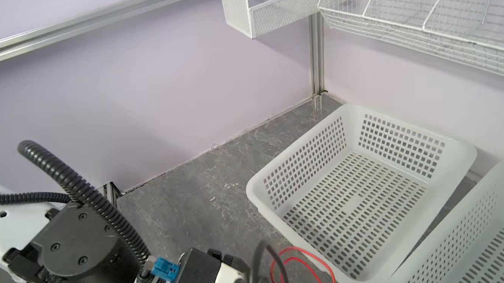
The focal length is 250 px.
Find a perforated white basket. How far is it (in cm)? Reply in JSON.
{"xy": [352, 193], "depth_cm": 53.9}
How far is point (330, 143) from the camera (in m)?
0.592
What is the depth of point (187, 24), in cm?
61.9
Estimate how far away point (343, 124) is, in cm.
60.6
